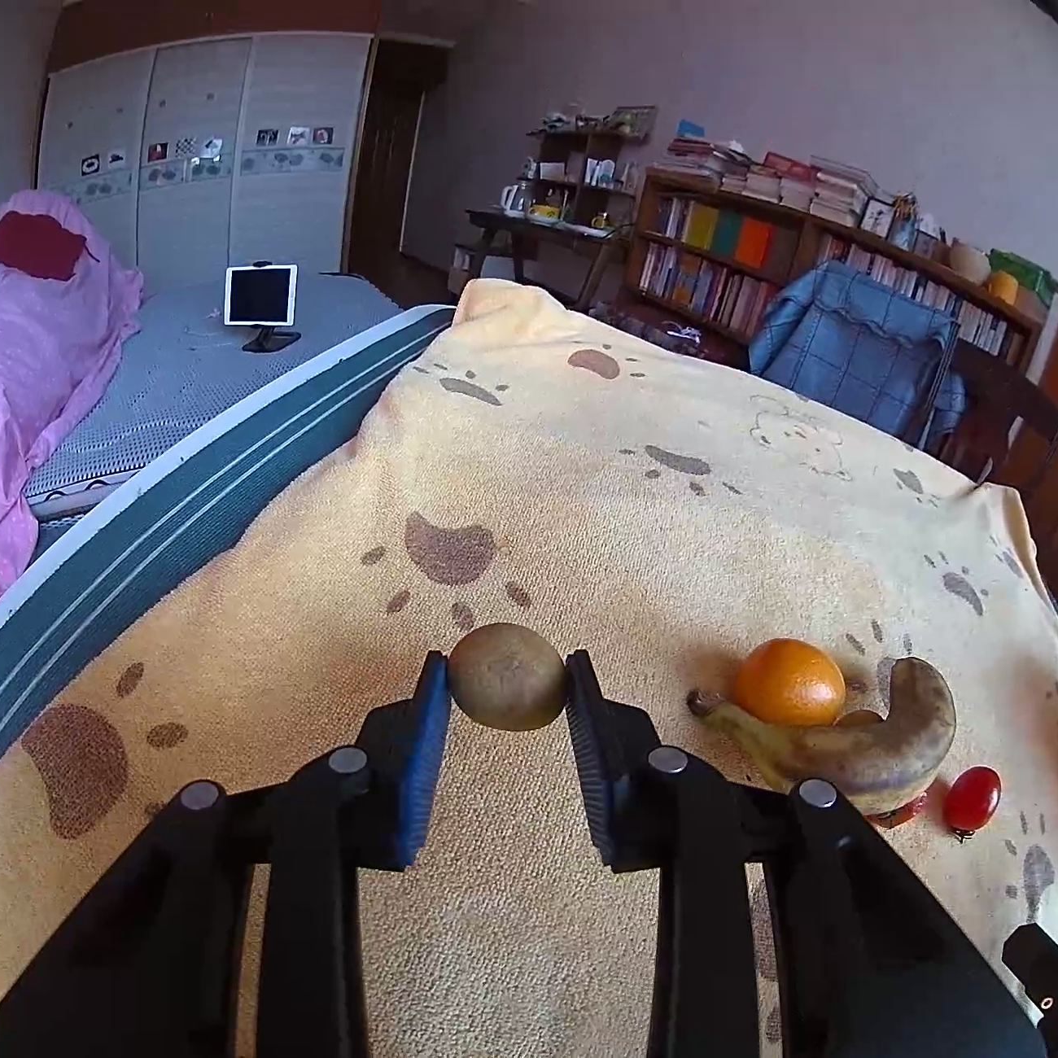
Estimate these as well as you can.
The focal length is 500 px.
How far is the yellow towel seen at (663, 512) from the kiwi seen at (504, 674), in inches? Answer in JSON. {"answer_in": 6.3}
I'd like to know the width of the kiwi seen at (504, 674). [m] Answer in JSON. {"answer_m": 0.027}
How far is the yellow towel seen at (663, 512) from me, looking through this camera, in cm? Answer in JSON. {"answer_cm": 24.2}
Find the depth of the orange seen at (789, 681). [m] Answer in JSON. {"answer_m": 0.146}
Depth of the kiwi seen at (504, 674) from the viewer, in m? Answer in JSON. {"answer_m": 0.109}
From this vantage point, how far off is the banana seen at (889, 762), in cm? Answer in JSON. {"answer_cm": 10.5}
